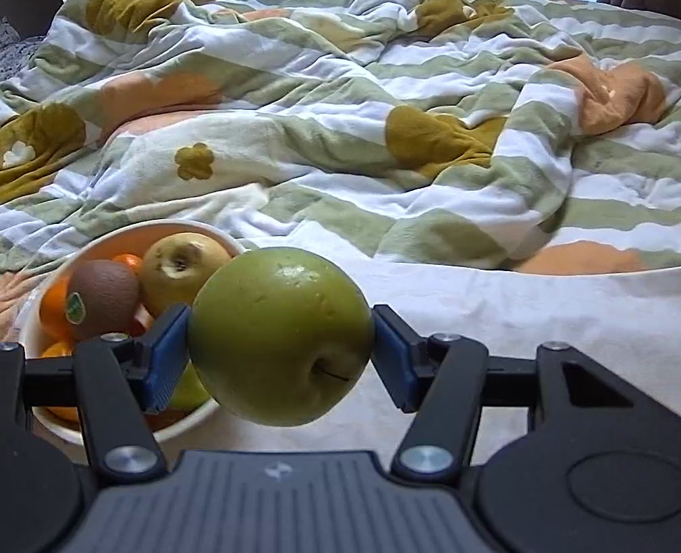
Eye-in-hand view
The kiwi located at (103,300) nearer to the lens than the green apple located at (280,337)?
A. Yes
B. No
B. No

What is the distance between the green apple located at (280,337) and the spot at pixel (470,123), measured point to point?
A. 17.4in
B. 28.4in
B. 28.4in

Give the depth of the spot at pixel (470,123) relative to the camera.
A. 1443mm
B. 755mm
B. 755mm

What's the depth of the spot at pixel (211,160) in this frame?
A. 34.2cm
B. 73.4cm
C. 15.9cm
B. 73.4cm

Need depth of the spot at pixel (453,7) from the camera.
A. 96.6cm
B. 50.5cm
A. 96.6cm

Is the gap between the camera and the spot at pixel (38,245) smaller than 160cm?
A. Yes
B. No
A. Yes

